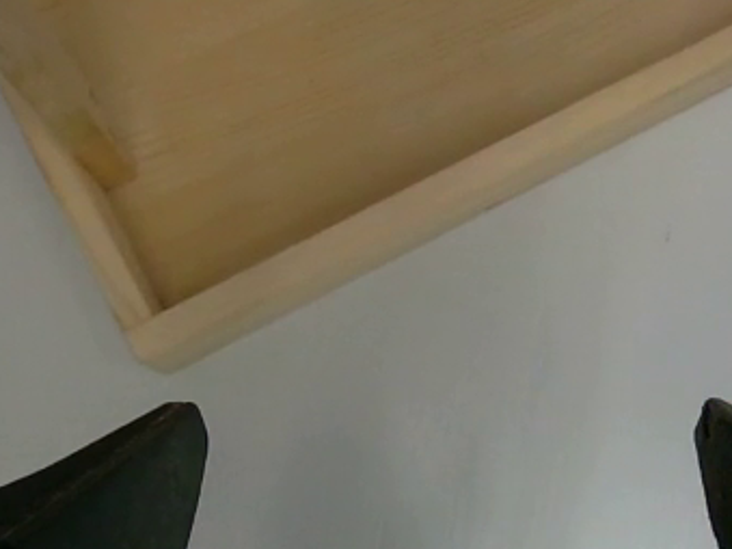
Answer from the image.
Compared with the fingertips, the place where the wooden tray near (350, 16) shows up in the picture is higher.
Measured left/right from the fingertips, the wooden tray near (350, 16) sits 4.8 centimetres to the left.
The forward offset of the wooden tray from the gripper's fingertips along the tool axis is 31.4 centimetres.
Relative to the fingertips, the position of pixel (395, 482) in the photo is lower.
